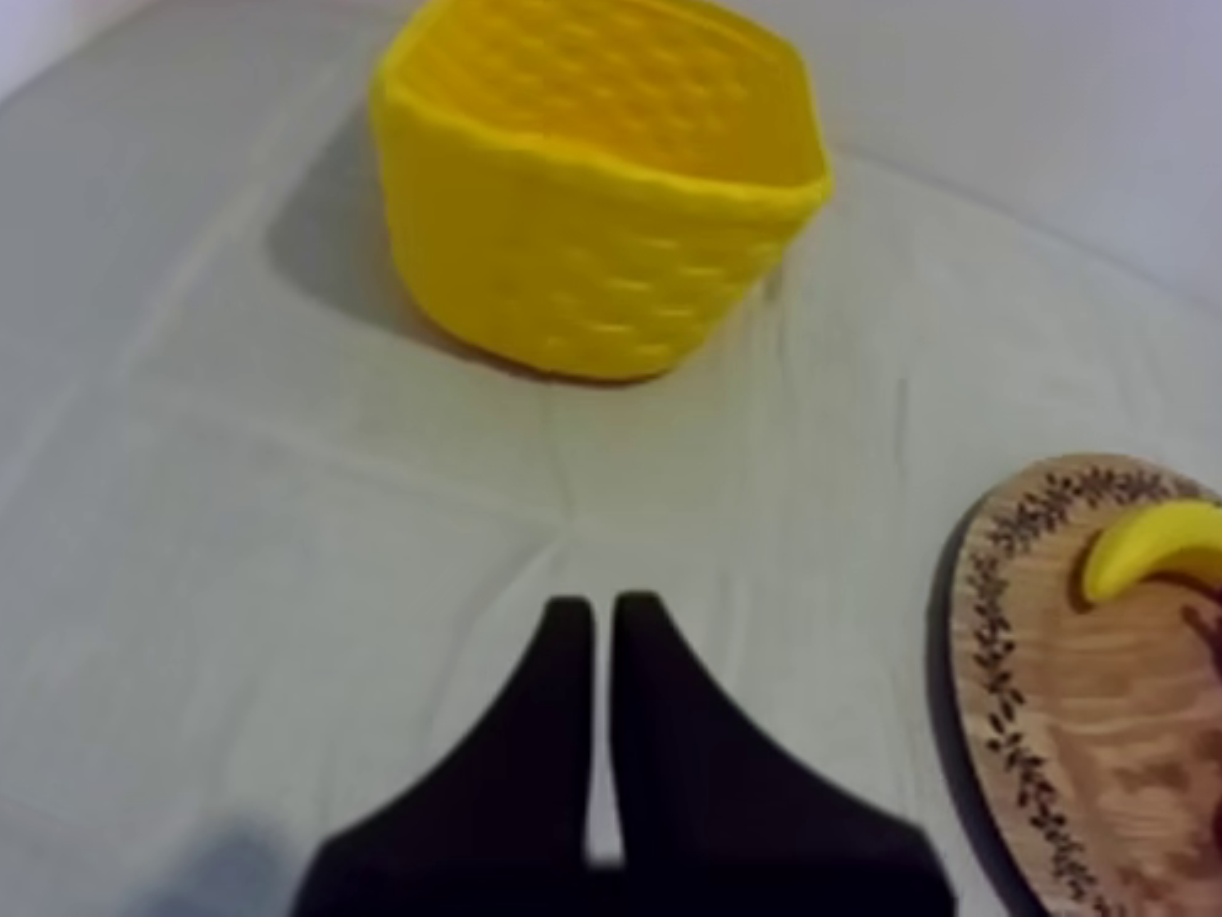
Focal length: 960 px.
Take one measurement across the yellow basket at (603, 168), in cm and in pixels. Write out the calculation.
Actual size ≈ 18.1 cm
Edges: (384, 185), (829, 185)
Size in the image = 829 - 384 = 445 px
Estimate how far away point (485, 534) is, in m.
0.362
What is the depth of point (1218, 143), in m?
0.585
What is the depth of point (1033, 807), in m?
0.309
